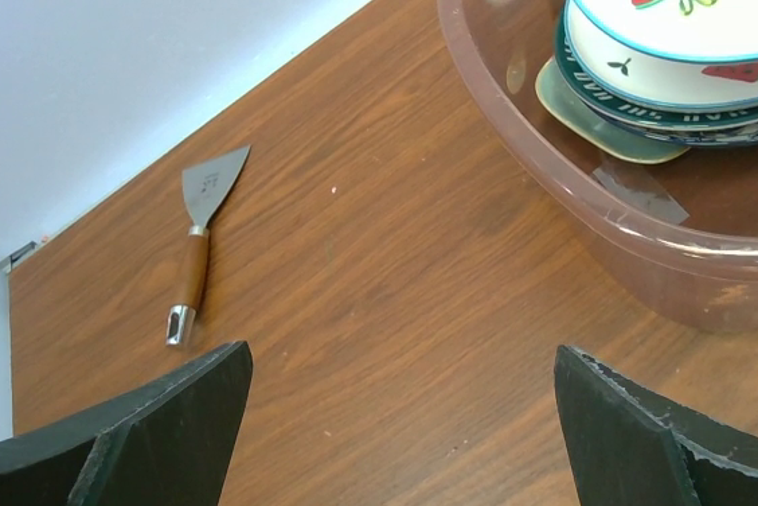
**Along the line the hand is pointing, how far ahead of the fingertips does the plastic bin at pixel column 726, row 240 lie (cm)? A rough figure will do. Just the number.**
5

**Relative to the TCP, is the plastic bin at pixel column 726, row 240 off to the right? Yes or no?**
Yes

